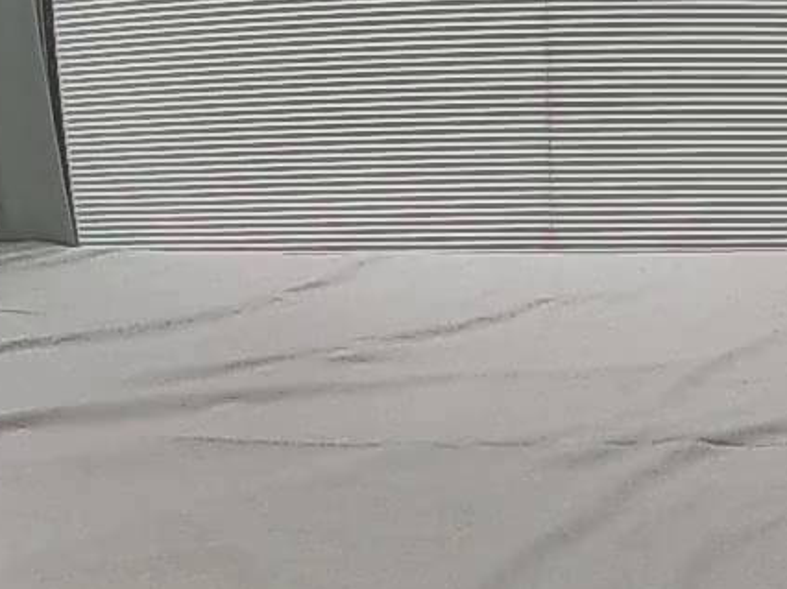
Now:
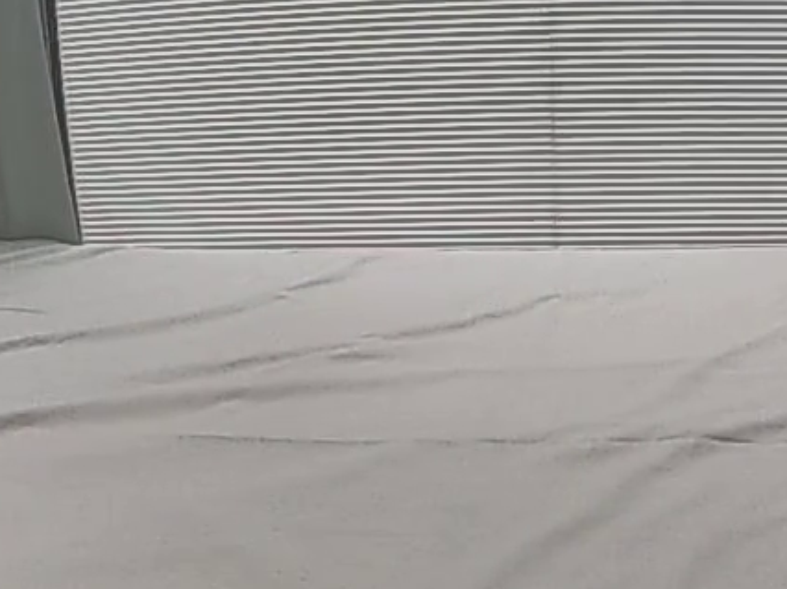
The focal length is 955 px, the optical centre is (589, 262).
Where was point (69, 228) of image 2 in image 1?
[66, 228]
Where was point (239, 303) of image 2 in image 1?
[235, 306]
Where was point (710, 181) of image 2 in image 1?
[705, 185]
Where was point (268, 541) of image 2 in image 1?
[264, 544]
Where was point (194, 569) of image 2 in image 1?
[190, 571]
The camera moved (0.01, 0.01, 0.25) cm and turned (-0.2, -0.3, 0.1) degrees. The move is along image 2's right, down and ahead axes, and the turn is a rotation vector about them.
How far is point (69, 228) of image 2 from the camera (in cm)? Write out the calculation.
In image 1: (66, 228)
Lens distortion: too large to triangulate
Depth by eye ≈ 153.0 cm
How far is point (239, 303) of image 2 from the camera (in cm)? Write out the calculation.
In image 1: (235, 306)
Lens distortion: too large to triangulate
Depth by eye ≈ 121.0 cm
